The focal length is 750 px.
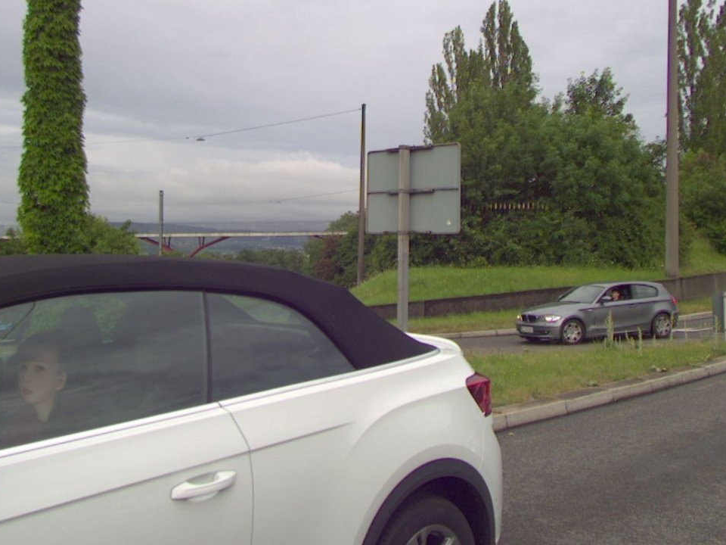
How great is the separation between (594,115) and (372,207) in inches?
975

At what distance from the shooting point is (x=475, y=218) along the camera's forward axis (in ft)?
109

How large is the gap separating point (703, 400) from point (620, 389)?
915 millimetres

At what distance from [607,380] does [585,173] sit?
24179 millimetres

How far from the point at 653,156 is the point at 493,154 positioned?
710 cm

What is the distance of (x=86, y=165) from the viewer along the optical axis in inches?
541

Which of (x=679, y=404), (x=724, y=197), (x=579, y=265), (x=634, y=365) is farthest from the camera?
(x=724, y=197)

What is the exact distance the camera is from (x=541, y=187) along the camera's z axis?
130ft

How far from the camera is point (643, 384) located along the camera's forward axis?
9.69 meters

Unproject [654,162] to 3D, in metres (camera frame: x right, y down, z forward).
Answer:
(12.69, -4.65, 34.25)

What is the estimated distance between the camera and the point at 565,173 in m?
32.3

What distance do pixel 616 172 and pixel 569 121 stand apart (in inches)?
145

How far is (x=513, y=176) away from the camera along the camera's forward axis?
33479mm

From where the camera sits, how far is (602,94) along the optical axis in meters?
37.5

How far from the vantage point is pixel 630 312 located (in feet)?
61.8

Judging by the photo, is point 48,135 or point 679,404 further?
point 48,135

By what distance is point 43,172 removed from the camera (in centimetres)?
1303

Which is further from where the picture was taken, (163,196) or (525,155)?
(525,155)

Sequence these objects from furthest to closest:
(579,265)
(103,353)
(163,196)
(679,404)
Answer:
(579,265)
(163,196)
(679,404)
(103,353)

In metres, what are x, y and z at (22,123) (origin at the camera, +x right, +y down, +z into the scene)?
(-6.22, -2.62, 13.17)

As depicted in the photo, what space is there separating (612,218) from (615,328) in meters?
15.2

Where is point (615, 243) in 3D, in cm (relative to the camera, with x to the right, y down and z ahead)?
(1053, -119, 3260)

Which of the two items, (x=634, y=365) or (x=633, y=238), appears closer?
(x=634, y=365)
